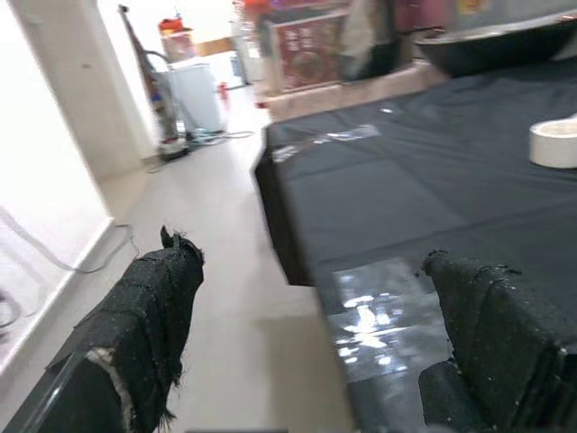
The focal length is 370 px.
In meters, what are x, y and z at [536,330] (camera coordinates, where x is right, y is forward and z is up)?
(0.042, 0.063, -0.019)

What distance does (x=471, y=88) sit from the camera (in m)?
0.740

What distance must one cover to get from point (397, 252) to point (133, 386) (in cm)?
26.5

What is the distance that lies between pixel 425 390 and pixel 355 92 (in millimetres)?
1095

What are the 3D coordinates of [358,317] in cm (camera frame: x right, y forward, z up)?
(4.4, 24.7, -6.7)

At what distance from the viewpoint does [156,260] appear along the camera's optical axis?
0.085 meters

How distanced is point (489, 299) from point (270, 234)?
89.3 centimetres

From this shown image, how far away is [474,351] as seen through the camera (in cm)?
8.0

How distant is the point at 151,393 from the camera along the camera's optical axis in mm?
71

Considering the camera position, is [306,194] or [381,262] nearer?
[381,262]

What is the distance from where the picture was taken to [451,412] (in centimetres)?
8.1

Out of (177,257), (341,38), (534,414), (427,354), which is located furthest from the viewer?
(341,38)

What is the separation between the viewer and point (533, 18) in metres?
0.751

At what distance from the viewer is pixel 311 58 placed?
42.10 inches

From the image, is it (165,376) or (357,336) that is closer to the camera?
(165,376)

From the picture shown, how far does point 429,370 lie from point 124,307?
75mm

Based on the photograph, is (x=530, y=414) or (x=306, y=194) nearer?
(x=530, y=414)

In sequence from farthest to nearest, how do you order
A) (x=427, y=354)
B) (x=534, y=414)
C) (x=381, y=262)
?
(x=381, y=262), (x=427, y=354), (x=534, y=414)

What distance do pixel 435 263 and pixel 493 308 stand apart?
0.096 feet

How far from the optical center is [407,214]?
35.5cm

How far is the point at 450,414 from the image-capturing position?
0.081 m

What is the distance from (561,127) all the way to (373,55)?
0.761 m

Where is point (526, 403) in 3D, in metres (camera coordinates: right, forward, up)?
(0.041, 0.065, -0.033)
